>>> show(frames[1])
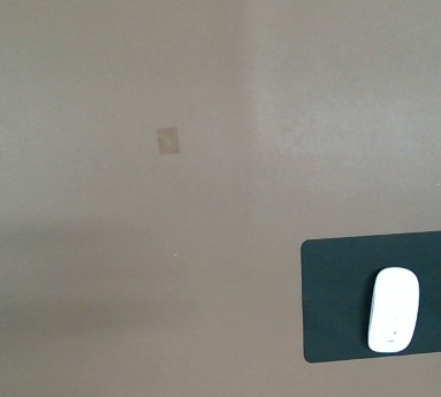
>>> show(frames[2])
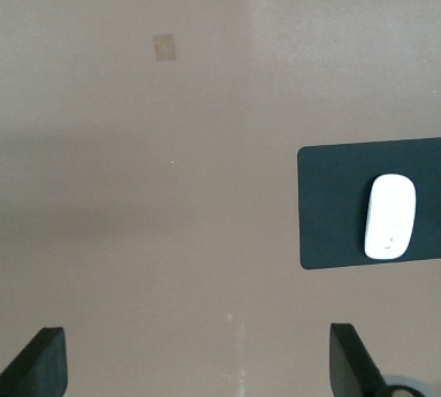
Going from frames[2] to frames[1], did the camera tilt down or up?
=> Up
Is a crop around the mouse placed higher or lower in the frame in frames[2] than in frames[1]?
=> Higher
